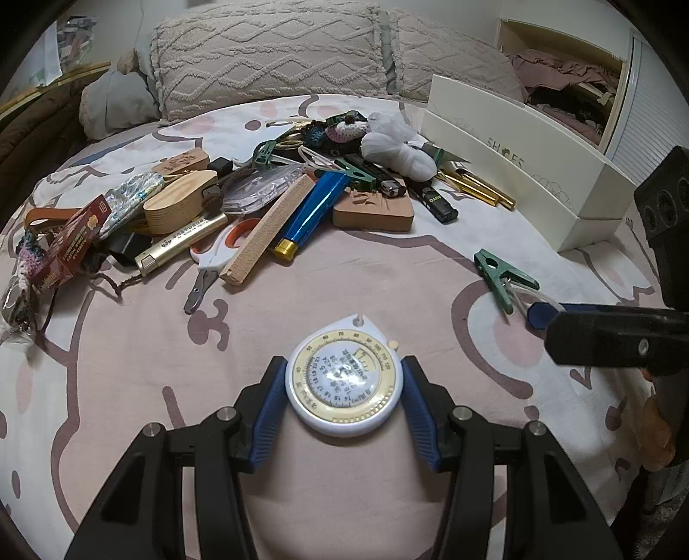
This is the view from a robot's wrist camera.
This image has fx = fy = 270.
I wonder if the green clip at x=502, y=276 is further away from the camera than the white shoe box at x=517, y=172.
no
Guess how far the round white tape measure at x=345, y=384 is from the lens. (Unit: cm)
10.6
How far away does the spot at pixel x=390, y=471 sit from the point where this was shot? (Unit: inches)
3.6
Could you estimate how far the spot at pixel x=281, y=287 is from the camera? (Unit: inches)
6.1
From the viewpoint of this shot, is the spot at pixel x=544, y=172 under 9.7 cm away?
no
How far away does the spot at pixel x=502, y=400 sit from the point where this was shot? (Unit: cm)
11.2
